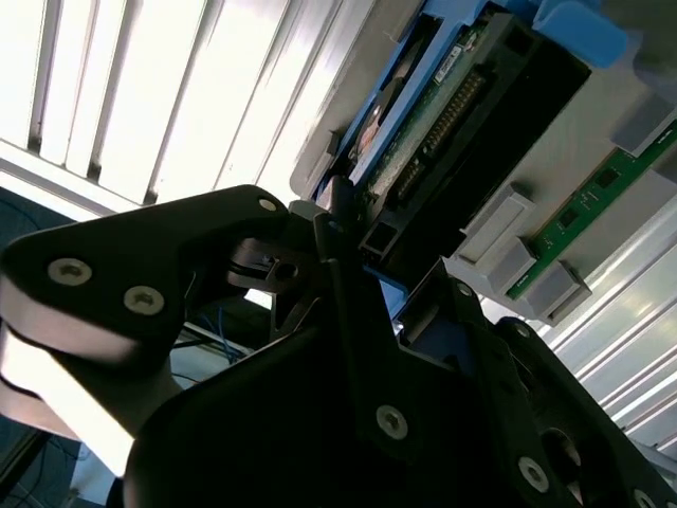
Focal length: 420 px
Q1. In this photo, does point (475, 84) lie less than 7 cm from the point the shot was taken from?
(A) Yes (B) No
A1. (B) No

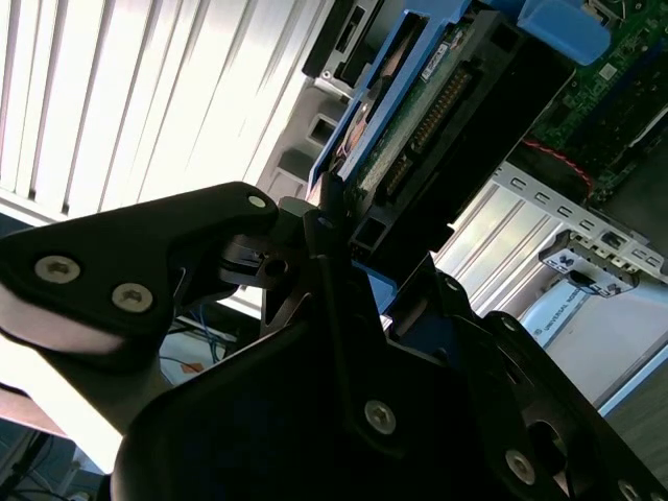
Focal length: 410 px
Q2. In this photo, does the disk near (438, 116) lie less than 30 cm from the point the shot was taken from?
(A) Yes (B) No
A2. (A) Yes

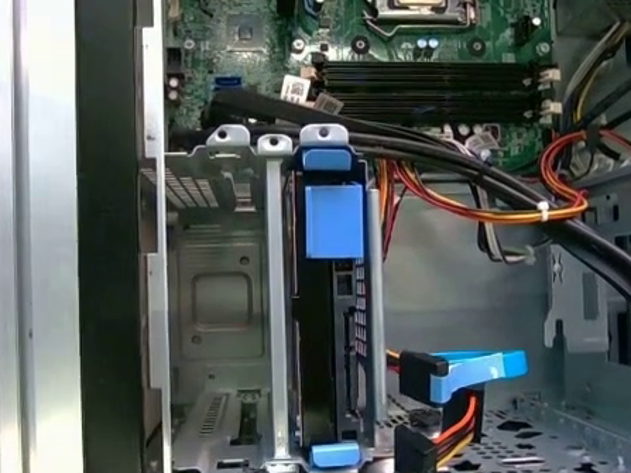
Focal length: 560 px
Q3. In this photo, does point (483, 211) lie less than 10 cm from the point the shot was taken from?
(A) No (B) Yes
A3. (A) No

